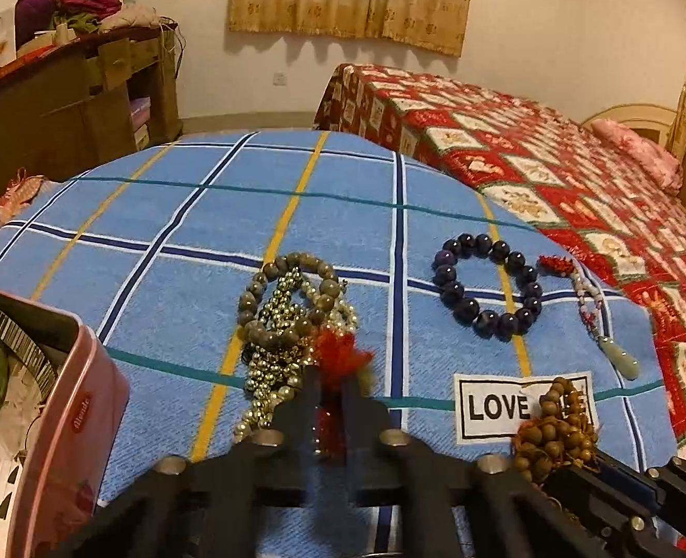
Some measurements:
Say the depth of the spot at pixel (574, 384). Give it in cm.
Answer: I'd estimate 14.6 centimeters.
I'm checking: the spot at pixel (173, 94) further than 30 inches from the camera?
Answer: yes
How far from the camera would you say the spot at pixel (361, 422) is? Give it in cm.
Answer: It's roughly 8.6 centimeters from the lens.
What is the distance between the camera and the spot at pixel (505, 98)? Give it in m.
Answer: The spot at pixel (505, 98) sits about 1.104 meters away.
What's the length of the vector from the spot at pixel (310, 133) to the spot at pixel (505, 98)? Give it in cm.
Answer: Looks like 125.2 centimeters.
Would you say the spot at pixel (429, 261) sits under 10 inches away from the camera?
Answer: yes
